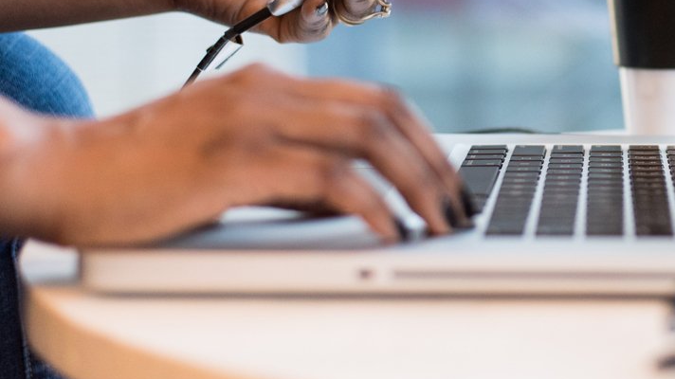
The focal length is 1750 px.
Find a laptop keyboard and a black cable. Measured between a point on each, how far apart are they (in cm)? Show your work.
Laptop keyboard: pixel (585, 190), depth ≈ 70.3 cm
Black cable: pixel (228, 40), depth ≈ 87.1 cm
Difference across the image ≈ 17.5 cm
Depth difference = 87.1 − 70.3 = 16.8 cm
Total distance = √(difference across the image² + depth difference²) = √(17.5² + 16.8²) = 24.3 cm
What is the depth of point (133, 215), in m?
0.625
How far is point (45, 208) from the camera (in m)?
0.630
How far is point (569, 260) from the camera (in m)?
0.616
